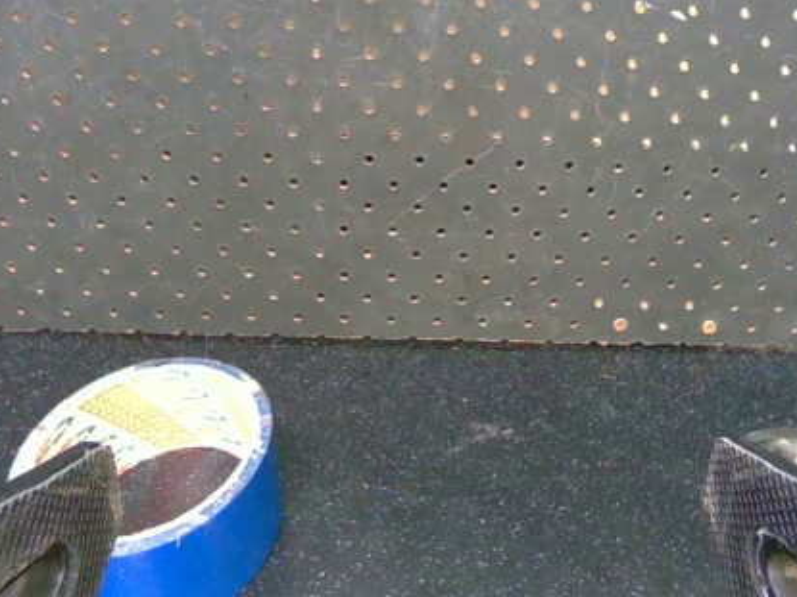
How far to go forward till I'm level with the tape roll located at (158, 463)? Use mm. Answer in JSON.
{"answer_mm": 127}
Please report the left/right offset of the tape roll located at (158, 463) from the gripper. Use mm. Answer in JSON. Count right as positive.
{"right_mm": -116}
Homework: given the wrist camera view, must the robot's hand move up or down to point directly at the tape roll located at (158, 463)? Answer in JSON.
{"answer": "down"}
